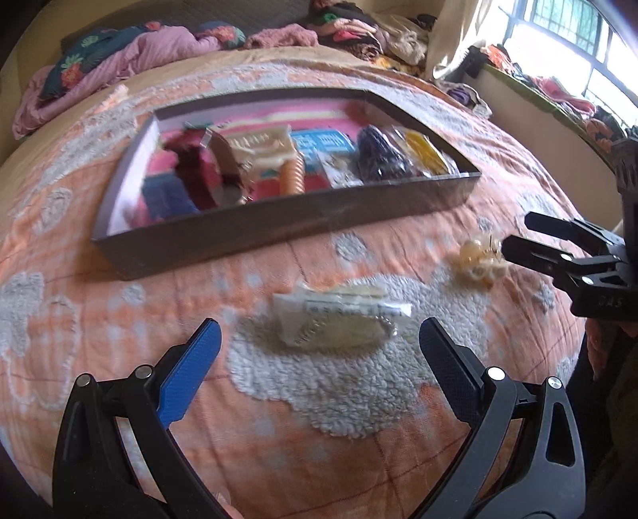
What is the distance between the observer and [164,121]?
9.10 inches

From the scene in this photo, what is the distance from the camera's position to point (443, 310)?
0.14 meters

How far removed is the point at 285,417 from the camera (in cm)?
9.8

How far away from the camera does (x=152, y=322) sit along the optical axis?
0.11 meters

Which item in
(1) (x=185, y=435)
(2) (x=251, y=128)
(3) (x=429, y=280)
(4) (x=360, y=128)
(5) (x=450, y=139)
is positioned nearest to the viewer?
(1) (x=185, y=435)

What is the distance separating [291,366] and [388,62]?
5.916 ft

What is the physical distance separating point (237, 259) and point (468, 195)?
209mm

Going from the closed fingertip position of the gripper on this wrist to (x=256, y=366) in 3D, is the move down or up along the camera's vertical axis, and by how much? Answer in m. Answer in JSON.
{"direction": "down", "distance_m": 0.021}

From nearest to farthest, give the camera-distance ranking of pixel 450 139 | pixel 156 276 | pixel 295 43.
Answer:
pixel 156 276
pixel 450 139
pixel 295 43

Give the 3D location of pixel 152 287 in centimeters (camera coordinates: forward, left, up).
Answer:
(12.5, 10.1, -2.0)

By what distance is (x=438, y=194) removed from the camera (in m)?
0.18

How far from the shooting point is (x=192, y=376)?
0.08m

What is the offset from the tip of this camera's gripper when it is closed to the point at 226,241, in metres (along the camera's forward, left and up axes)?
(0.006, 0.053, 0.042)

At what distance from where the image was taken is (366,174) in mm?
189

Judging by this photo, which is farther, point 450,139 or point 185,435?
point 450,139

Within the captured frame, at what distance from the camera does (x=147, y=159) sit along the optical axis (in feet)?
0.64

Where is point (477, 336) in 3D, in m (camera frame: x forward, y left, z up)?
(0.135, -0.109, -0.056)

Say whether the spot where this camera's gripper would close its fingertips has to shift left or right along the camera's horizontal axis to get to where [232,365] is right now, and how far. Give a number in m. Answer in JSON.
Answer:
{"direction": "left", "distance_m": 0.043}

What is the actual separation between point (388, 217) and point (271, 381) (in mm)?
138

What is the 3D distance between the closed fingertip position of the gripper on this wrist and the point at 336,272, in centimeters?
3.3

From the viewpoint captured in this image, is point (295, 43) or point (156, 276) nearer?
point (156, 276)

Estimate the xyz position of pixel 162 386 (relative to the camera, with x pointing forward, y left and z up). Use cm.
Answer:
(5.7, 4.9, -4.1)

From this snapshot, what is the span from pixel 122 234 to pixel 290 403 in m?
0.12

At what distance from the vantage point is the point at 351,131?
26.9cm

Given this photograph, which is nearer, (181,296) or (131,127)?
(181,296)

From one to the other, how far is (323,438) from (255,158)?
0.571ft

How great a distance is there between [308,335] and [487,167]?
0.33 meters
